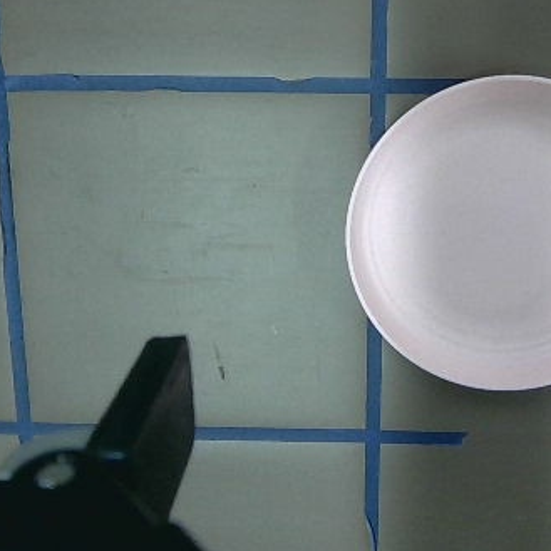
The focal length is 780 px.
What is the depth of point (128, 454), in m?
0.109
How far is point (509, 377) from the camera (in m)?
0.500
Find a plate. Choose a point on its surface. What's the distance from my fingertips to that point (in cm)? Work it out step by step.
Where the fingertips would meet: pixel (425, 354), depth ≈ 15.9 cm
Plate: pixel (511, 231), depth ≈ 49.7 cm
Forward = object depth - fingertip depth = 49.7 - 15.9 = 33.8 cm
Right of the fingertips ≈ 7.9 cm
Down from the fingertips ≈ 0.4 cm
Total distance = √(forward² + right² + down²) = √(33.8² + 7.9² + 0.4²) = 34.7 cm
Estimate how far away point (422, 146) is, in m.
0.482
